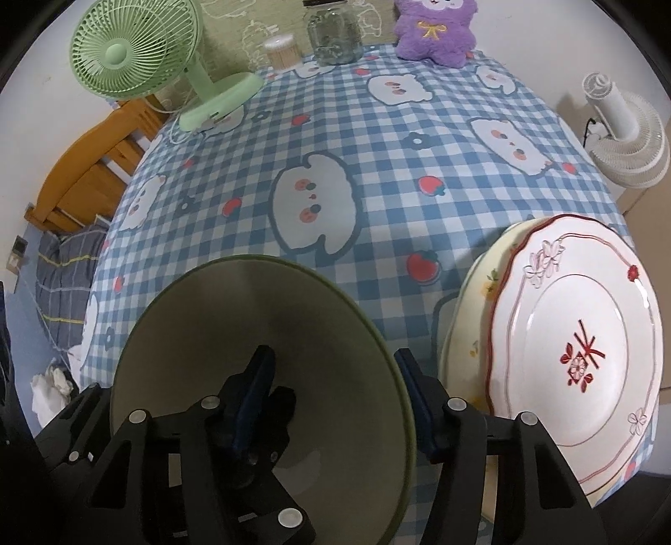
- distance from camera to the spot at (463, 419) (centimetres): 6.4
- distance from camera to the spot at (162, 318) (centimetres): 10.0
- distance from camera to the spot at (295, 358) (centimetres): 10.7
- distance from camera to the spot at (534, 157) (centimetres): 18.7
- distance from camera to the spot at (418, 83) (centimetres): 25.7
